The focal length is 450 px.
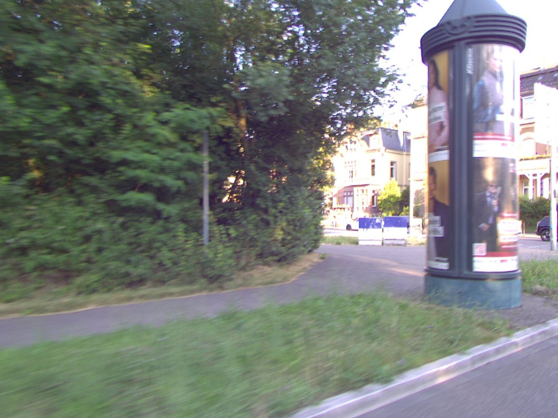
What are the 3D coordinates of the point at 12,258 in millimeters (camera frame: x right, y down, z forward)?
(-4158, 745, 7169)

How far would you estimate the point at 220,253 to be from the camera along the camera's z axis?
8.90 meters

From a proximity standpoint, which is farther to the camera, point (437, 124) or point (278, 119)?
point (278, 119)

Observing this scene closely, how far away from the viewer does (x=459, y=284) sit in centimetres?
686

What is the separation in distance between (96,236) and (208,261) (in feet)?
6.72

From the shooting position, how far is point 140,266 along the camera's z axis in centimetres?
791

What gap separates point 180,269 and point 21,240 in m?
2.64

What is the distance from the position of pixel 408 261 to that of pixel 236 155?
18.2ft

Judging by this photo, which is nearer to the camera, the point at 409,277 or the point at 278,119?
the point at 409,277

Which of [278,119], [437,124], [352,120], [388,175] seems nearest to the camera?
[437,124]

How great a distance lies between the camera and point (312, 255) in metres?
13.9

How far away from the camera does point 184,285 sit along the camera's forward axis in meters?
8.29

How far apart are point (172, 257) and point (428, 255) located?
4642 millimetres

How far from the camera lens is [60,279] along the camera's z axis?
7776mm

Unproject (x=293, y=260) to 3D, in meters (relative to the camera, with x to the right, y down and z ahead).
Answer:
(0.40, 1.31, 11.94)

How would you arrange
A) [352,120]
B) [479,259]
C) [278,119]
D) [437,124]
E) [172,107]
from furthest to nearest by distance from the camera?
[278,119]
[352,120]
[172,107]
[437,124]
[479,259]

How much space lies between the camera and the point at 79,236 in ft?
25.3

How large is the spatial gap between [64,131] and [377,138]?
55.7 m

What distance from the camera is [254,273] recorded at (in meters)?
9.64

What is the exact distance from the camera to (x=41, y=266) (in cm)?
905

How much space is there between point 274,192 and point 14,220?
5.43 meters

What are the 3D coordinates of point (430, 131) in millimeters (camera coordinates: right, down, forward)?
(2531, -1241, 7427)
